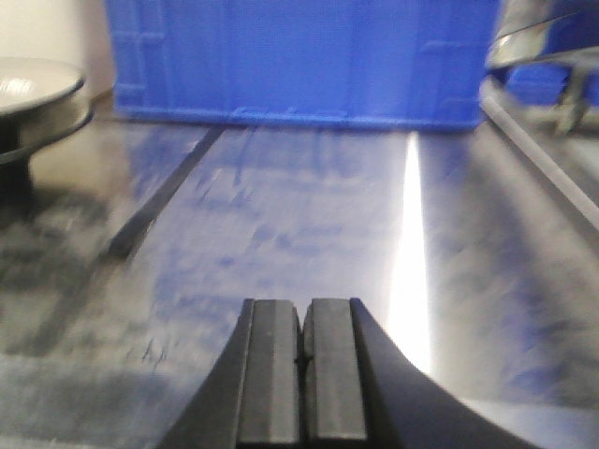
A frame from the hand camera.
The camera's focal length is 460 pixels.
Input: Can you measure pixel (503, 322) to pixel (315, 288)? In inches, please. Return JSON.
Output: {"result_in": 3.8}
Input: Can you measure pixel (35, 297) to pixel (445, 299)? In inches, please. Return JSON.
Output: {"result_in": 8.6}
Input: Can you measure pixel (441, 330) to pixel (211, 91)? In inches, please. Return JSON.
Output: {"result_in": 15.0}
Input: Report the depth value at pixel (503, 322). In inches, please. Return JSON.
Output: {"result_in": 9.3}
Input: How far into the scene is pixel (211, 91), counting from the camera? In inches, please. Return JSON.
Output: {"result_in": 20.2}
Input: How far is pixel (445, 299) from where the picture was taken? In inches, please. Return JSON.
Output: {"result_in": 9.9}
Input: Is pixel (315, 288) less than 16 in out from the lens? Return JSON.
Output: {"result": true}
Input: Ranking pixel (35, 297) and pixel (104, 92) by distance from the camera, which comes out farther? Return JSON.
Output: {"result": "pixel (104, 92)"}
